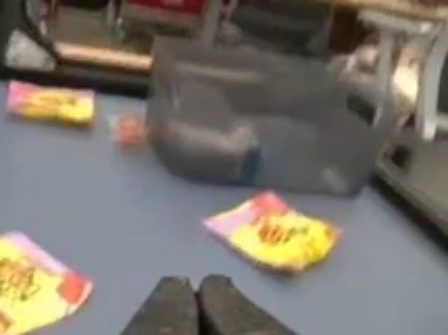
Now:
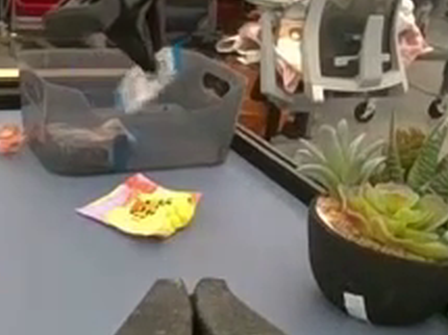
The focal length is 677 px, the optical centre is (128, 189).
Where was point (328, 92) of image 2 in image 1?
[440, 131]
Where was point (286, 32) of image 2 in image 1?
[406, 61]
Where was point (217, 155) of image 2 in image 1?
[354, 186]
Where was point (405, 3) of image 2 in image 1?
out of view
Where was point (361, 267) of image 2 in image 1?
out of view
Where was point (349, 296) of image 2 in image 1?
out of view
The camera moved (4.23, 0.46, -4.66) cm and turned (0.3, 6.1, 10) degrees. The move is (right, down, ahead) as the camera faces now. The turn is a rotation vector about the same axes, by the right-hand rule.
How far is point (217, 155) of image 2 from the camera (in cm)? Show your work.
Match in image 1: (354, 186)
Lens distortion: small
With the camera's turn undone = (354, 186) rotated by (-0.3, -6.1, -10) degrees = (273, 158)
Parallax in x = 273 - 217 = 56 px
Pixels from centre = 273 - 128 = 145 px
Depth = (focal length × move right - pixels from centre × move ahead) / parallax = (677 × 4.23 - 145 × (-4.66)) / 56 = (2863.71 - (-675.7)) / 56 = 3539.41 / 56 = 63.2 cm
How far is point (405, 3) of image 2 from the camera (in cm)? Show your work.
Match in image 1: out of view, so can't triangulate
Depth by eye ≈ 247.0 cm
